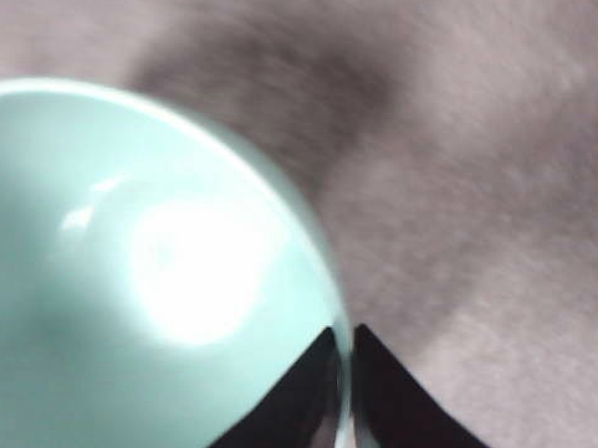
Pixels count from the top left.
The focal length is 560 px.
### Give the depth of the point at (433,216) relative to the camera. Round it.
16 centimeters

### How much farther from the viewer is the point at (460,226) than the point at (369,447)? Round it.
6 centimeters

### Distance of the point at (450,431) from camera < 20 centimeters? (yes/no)
Yes

### Can you measure the point at (460,226) to the point at (116,415)? Round it.
11 centimeters

### What is the distance between the camera and the point at (116,415)? Round it.
16 centimeters

### depth of the point at (425,61)
Round it.
15 centimeters

